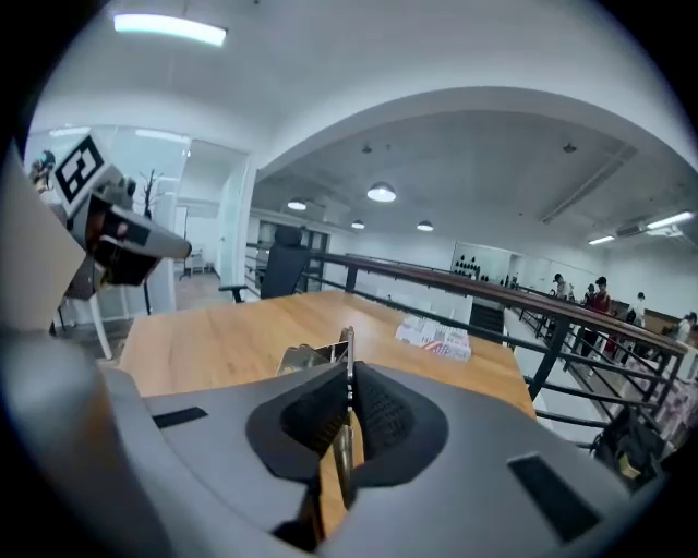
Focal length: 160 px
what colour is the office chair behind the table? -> black
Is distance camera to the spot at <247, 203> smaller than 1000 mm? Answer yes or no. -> No.
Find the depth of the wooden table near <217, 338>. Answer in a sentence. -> The wooden table near <217, 338> has a depth from the camera of 382 mm.
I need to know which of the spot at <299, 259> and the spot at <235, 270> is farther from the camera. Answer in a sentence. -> Between the spot at <299, 259> and the spot at <235, 270>, the greater distance from the camera belongs to the spot at <235, 270>.
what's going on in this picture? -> a grey gripper holds something thin and metallic over a table next to a railing, with another gripper-like device on the left and people in the background of a big white room.
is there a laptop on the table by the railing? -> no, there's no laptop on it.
